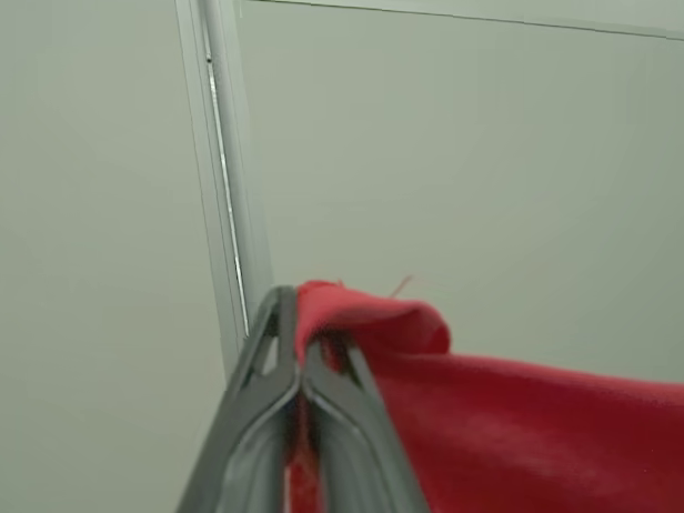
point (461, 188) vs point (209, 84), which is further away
Point (461, 188).
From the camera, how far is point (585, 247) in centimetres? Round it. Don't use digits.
Seventy-seven centimetres.
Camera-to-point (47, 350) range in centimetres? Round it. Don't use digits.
Fifty-three centimetres.
